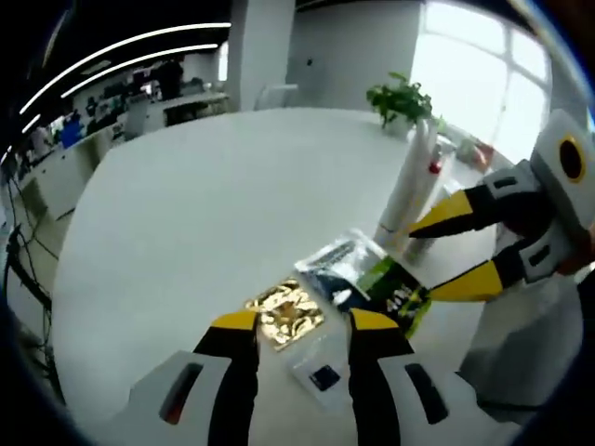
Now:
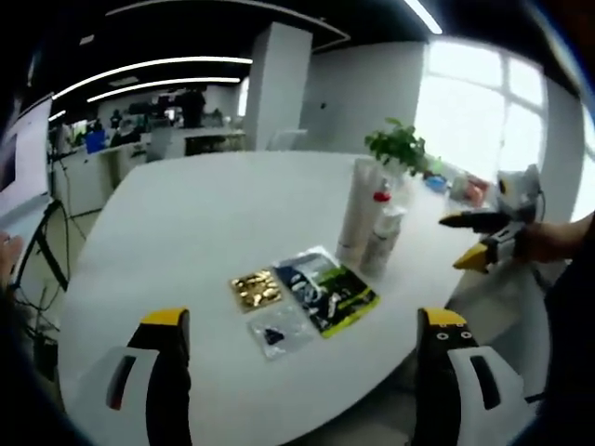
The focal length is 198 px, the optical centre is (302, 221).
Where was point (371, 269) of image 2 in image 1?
[418, 257]
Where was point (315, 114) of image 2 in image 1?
[302, 71]
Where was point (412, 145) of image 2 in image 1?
[419, 102]
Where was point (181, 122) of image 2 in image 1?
[159, 95]
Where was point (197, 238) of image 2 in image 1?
[186, 237]
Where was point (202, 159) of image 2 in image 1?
[185, 128]
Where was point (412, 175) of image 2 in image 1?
hidden
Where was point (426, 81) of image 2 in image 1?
[422, 39]
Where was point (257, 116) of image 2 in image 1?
[240, 77]
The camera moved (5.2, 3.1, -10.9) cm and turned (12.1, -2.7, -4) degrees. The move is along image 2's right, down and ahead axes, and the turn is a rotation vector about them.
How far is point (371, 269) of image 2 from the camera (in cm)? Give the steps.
Same point in image 1: (418, 257)
Lens distortion: too large to triangulate
Depth by eye ≈ 32.8 cm
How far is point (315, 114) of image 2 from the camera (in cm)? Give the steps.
Same point in image 1: (302, 71)
Lens distortion: too large to triangulate
Depth by eye ≈ 331.7 cm
